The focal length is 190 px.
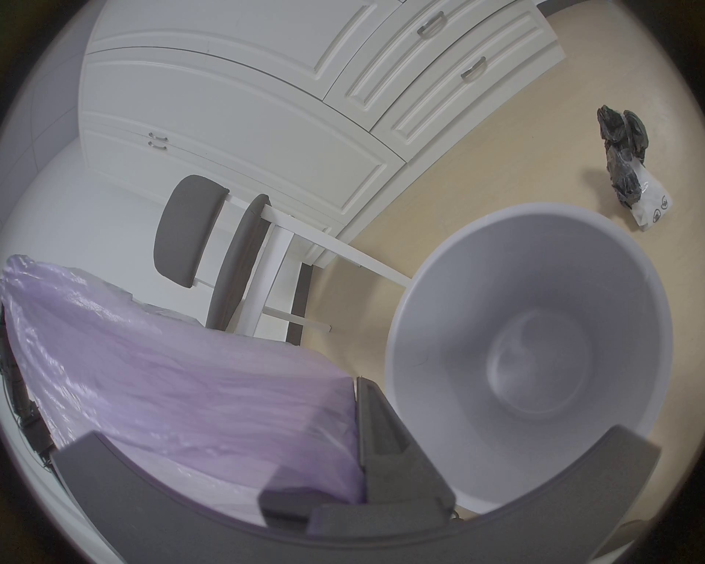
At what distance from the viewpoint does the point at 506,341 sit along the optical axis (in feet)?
0.85

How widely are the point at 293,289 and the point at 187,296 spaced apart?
0.66 metres

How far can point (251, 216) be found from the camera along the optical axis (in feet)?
0.93

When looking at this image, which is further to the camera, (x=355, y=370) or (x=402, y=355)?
(x=355, y=370)

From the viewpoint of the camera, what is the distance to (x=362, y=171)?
26.16 inches

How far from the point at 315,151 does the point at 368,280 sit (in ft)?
1.72

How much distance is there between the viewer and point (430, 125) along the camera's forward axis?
49.5 centimetres

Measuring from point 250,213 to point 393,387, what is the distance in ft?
1.05

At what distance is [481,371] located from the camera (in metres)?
0.26

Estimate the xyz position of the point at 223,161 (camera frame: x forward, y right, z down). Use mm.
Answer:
(597, -523, -489)

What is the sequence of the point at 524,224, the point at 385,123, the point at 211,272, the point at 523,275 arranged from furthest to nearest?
the point at 211,272 → the point at 385,123 → the point at 523,275 → the point at 524,224

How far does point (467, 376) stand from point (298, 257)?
1.05 m

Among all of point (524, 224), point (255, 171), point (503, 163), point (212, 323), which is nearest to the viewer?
point (524, 224)

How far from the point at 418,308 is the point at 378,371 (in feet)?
1.27

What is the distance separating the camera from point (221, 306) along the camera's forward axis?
0.976 ft

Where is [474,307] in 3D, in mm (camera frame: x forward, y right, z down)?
(222, 159, 33)

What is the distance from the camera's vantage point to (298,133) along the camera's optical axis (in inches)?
21.18

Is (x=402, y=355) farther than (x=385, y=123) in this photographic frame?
No

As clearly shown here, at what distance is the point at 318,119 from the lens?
0.50 meters

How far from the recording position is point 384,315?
583 millimetres

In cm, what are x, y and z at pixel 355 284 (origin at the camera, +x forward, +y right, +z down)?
(80.6, 1.1, 0.8)

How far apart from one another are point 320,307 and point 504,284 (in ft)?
3.04

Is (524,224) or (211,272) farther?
(211,272)
